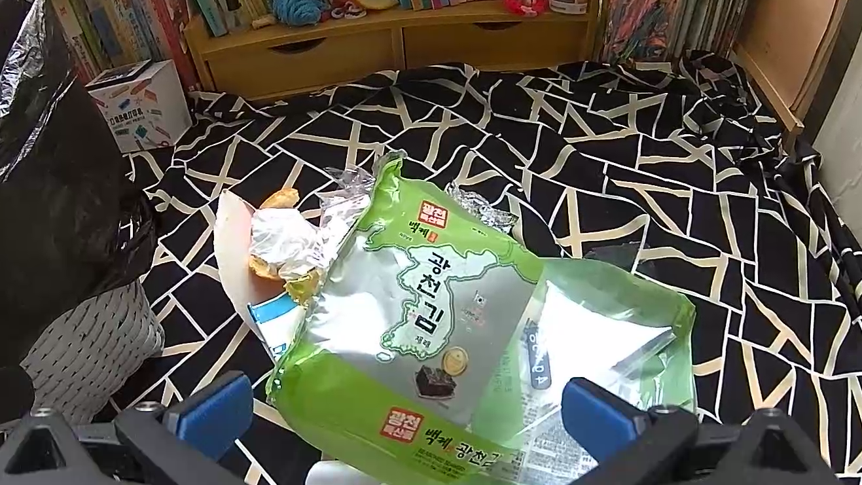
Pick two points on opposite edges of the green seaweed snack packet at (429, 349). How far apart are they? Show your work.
Actual size: about 15.1 cm
Edge pixels: (365, 471), (494, 230)
Apparent size = sqrt((494 - 365)^2 + (471 - 230)^2) = 273 px
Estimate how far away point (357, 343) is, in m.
0.235
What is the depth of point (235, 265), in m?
0.358
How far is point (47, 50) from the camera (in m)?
0.185
